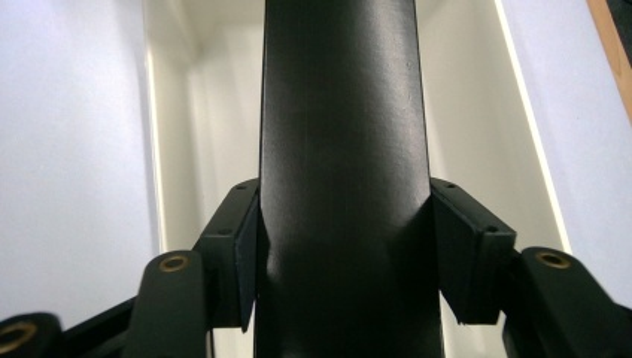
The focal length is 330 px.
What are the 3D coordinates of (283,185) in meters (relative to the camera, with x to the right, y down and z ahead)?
(-0.008, 0.002, 0.085)

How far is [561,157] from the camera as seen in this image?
284 mm

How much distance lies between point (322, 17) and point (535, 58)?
0.964ft

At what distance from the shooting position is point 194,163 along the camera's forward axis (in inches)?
8.55

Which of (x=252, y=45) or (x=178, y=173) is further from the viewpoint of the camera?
(x=252, y=45)

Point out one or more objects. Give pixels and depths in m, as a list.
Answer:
- tray (477, 112): 0.211 m
- cylinder (343, 149): 0.087 m

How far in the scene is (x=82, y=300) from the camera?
0.631 feet

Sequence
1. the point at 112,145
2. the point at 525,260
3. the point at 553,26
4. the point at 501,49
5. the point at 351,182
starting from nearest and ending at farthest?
the point at 525,260
the point at 351,182
the point at 501,49
the point at 112,145
the point at 553,26

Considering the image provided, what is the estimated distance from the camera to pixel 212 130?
22.4cm

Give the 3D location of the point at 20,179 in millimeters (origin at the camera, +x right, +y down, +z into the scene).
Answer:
(-181, 1, 197)

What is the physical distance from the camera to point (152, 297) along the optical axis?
2.15 inches

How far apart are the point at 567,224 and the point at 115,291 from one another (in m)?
0.346

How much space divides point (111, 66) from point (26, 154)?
0.076 metres

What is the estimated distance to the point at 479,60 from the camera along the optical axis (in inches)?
8.07

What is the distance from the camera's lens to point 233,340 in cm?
20.3

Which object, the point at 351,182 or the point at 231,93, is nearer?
the point at 351,182

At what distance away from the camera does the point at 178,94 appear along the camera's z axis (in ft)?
0.710

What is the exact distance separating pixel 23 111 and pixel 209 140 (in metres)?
0.115
